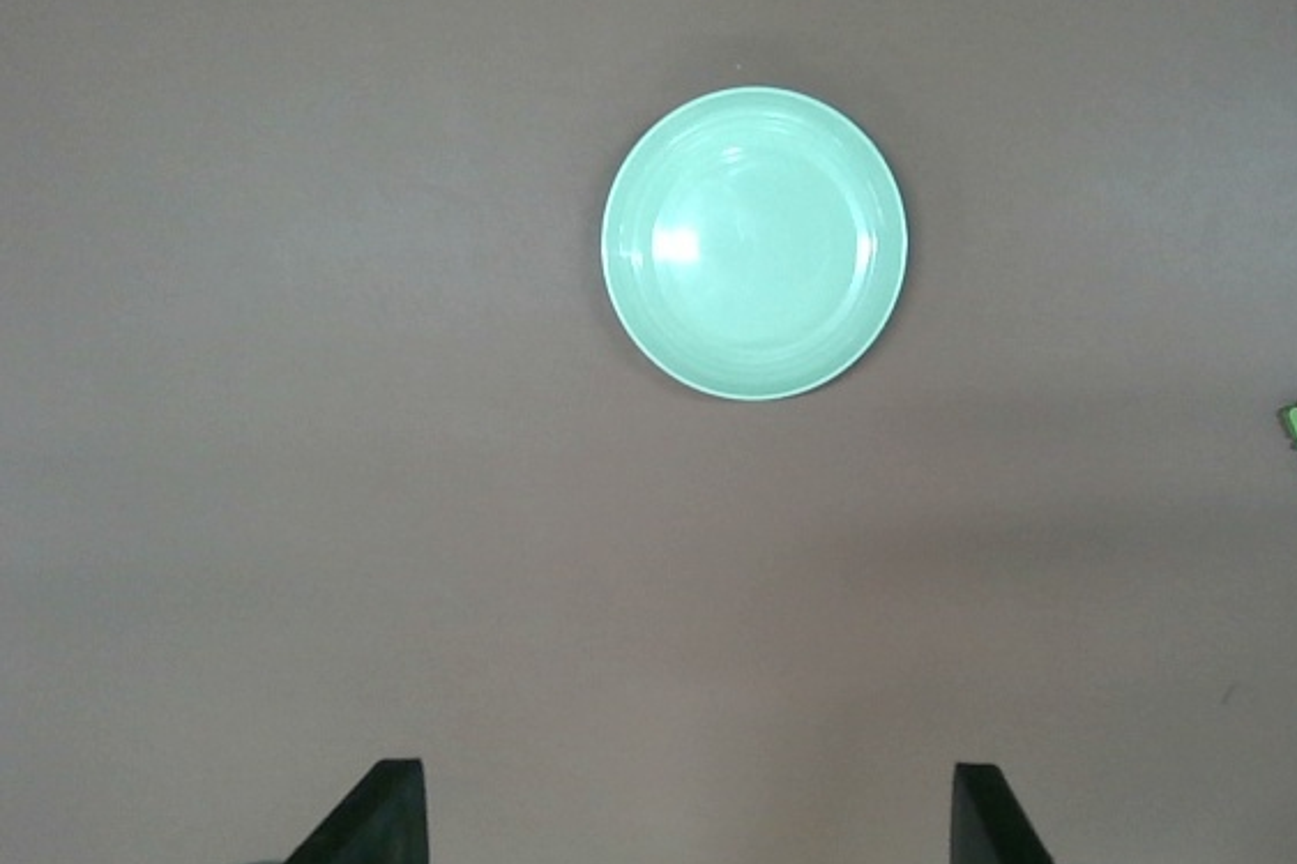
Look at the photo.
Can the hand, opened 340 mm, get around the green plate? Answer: Yes.
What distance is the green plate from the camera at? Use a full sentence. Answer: Along the camera's viewing axis, the green plate is 599 mm out.
